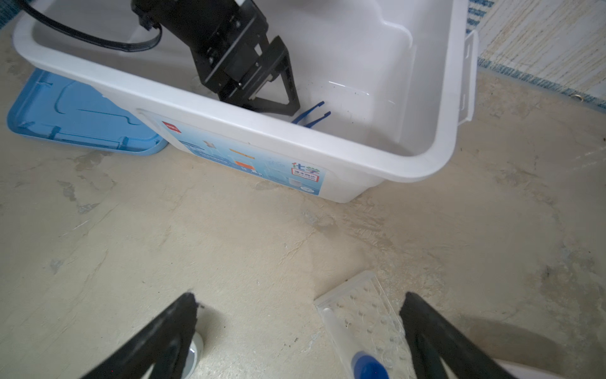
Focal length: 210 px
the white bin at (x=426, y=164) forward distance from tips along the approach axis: 60 mm
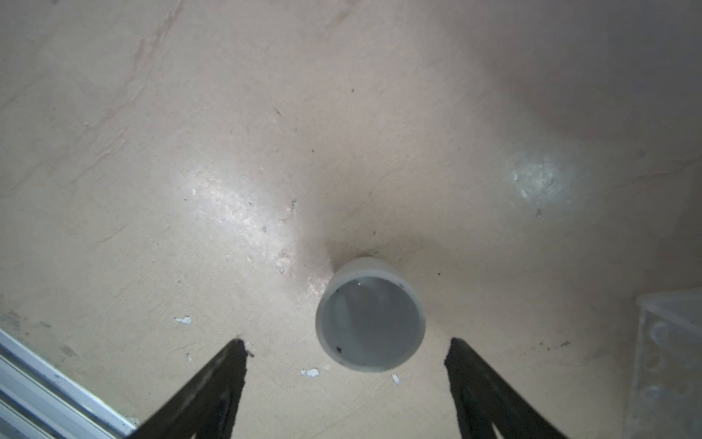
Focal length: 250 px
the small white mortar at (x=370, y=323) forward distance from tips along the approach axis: 25 mm
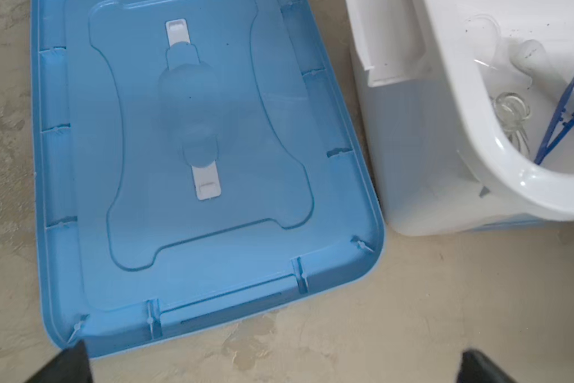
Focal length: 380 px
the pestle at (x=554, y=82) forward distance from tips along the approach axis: 276 mm
